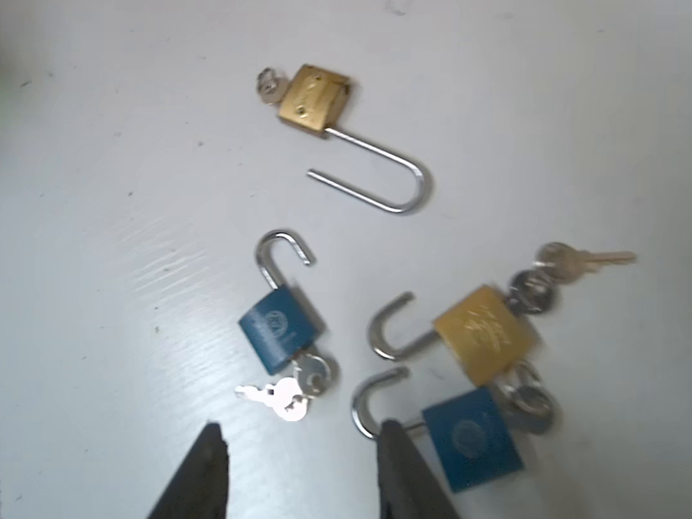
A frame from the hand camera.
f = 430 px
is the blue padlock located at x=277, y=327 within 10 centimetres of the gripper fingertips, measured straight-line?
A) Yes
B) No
A
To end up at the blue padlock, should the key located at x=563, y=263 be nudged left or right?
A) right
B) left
B
